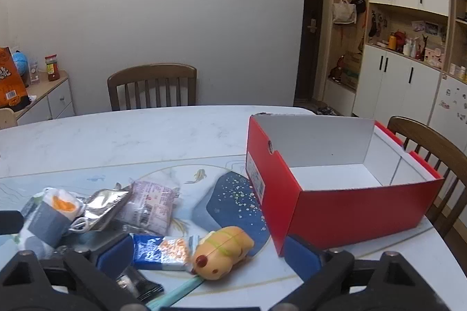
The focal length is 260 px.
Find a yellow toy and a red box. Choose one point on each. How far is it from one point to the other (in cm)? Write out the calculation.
Yellow toy: pixel (223, 251), depth ≈ 26.7 cm
Red box: pixel (348, 210), depth ≈ 27.5 cm
Offset across the image ≈ 15.5 cm
Depth offset = 27.5 − 26.7 = 0.8 cm
Total distance = √(offset across the image² + depth offset²) = √(15.5² + 0.8²) = 15.5 cm
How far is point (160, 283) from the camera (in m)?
0.277
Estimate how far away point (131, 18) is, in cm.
105.5
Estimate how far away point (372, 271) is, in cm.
7.6
